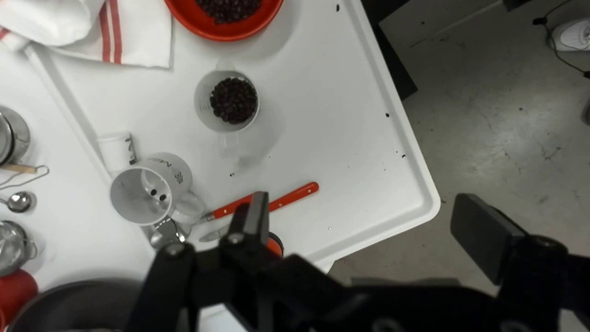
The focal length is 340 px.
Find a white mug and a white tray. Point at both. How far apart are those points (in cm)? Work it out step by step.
White mug: at (150, 186), depth: about 47.8 cm
White tray: at (343, 146), depth: about 52.4 cm
Gap across the image: about 28.4 cm
Depth gap = 52.4 - 47.8 = 4.6 cm
Distance = sqrt(gap across the image^2 + depth gap^2) = sqrt(28.4^2 + 4.6^2) = 28.8 cm
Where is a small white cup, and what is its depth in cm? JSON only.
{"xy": [228, 130], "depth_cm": 51.3}
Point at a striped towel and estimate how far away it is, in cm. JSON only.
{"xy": [127, 37], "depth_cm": 47.4}
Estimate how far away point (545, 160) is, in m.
1.319
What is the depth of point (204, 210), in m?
0.534
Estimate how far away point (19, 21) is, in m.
0.421
